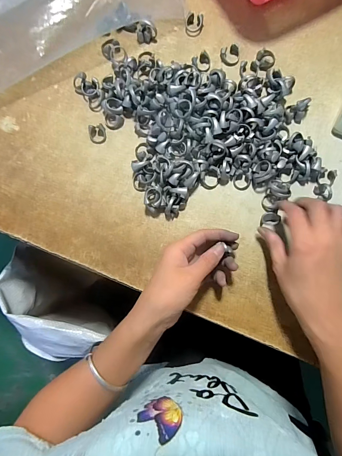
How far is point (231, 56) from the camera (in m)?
0.381
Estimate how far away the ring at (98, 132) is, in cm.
37.8
